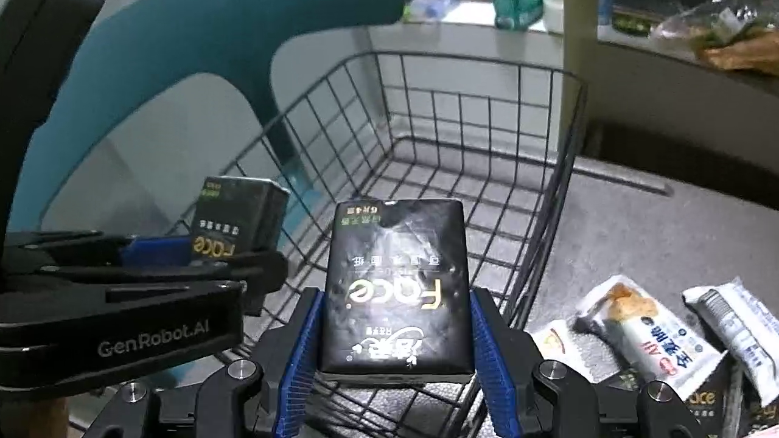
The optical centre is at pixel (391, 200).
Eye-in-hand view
What are the camera-frame x, y, z coordinates of the black pack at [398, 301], in cm? The axes are x right, y down, z forward. -> [0.2, 3.1, 11.4]
quick one: x, y, z of the white cracker packet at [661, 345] from the camera in cm? axes x right, y down, z forward. -> [16.3, 8.7, 17.1]
